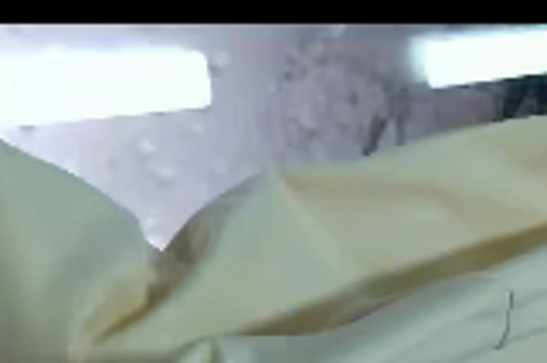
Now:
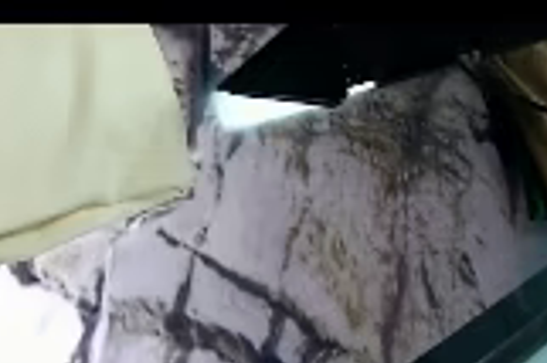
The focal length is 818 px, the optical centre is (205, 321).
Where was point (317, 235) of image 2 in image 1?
out of view
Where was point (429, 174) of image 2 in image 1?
out of view
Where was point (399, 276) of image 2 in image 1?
out of view
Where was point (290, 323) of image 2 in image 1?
out of view
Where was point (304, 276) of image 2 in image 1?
out of view
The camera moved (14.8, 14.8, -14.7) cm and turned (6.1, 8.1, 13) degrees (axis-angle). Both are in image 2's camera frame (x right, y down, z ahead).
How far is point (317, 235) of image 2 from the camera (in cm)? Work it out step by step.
Same point in image 1: out of view, so can't triangulate
Depth by eye ≈ 67.3 cm
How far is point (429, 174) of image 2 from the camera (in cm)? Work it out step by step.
Same point in image 1: out of view, so can't triangulate
Depth by eye ≈ 78.6 cm
